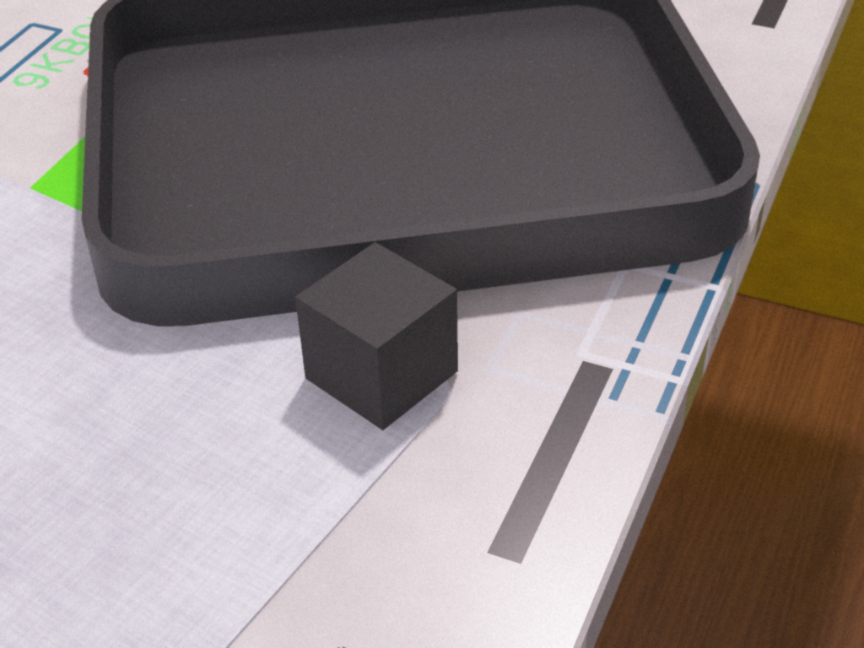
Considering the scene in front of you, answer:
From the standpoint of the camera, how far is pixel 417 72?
691 mm

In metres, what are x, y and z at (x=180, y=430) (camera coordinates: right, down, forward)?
(-0.096, 0.041, 0.513)

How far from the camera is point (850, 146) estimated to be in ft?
5.102

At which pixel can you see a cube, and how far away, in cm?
(379, 334), 48.7 cm

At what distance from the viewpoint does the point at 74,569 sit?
18.34 inches

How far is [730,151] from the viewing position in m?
0.603

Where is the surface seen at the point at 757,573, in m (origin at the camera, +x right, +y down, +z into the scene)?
(0.345, 0.265, 1.431)

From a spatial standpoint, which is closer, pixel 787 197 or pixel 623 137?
pixel 623 137

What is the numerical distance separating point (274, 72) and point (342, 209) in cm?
12.4

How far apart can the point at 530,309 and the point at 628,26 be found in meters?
0.229

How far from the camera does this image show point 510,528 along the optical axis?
1.562 feet

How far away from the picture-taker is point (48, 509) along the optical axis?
48.6 cm

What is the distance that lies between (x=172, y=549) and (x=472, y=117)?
0.283 m

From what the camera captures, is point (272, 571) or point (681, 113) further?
point (681, 113)

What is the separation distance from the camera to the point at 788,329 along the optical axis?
1.709 m

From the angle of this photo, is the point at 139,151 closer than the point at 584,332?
No

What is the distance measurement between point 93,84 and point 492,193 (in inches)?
7.69

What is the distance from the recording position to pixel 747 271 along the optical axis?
172.9cm
